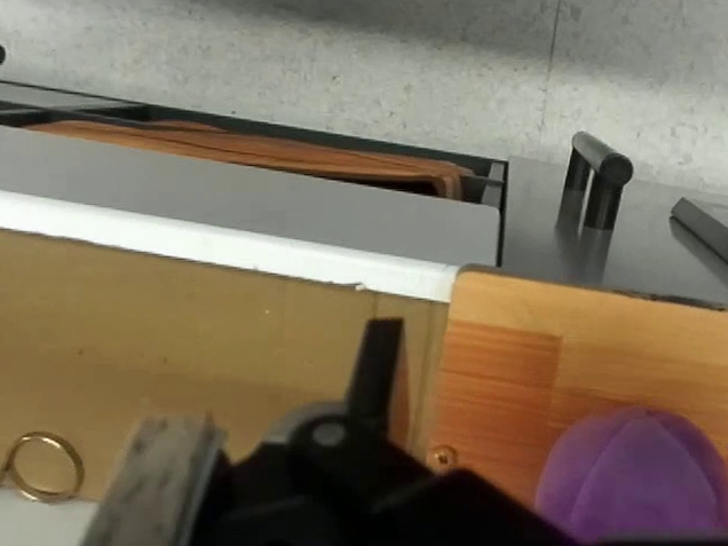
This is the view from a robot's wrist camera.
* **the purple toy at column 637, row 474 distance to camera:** 24.2 cm
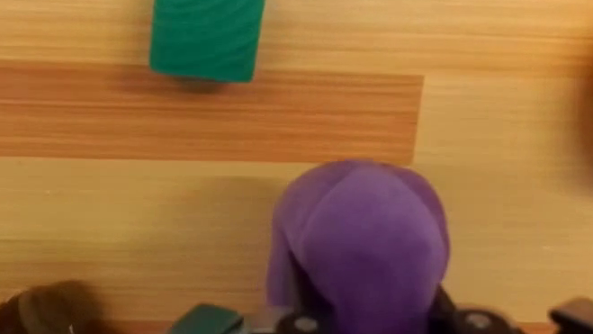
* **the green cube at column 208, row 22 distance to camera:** 18.6 cm
